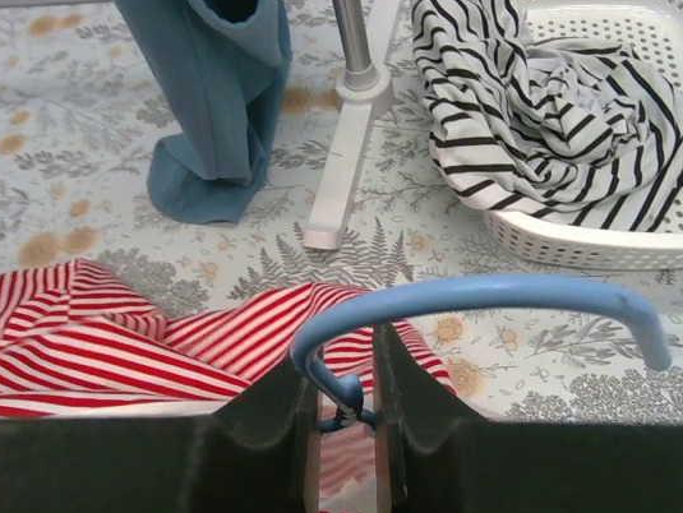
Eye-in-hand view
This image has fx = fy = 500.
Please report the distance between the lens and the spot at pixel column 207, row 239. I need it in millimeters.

~458 mm

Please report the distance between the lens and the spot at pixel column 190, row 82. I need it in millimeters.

~353 mm

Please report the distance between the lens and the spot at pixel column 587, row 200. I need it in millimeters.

~373 mm

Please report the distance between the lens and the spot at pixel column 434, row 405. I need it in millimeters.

~83 mm

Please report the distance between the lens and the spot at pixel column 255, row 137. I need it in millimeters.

~490 mm

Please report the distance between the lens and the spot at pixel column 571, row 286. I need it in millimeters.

~72 mm

